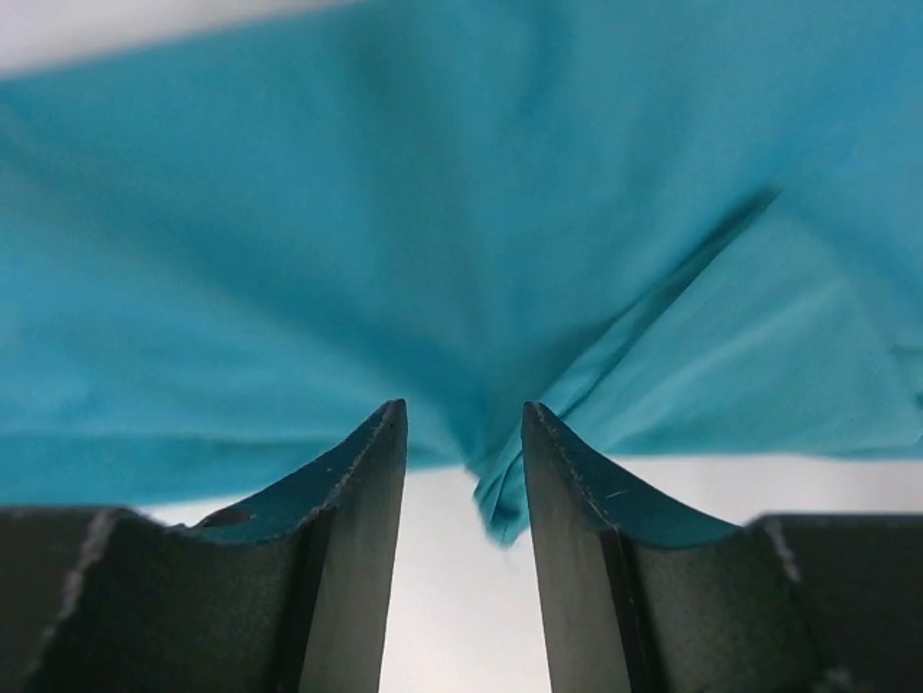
- the teal t-shirt at pixel (433,217) distance from lens: 20.0 centimetres
- the teal t-shirt at pixel (433,217) lateral offset: Left: 1.1 centimetres
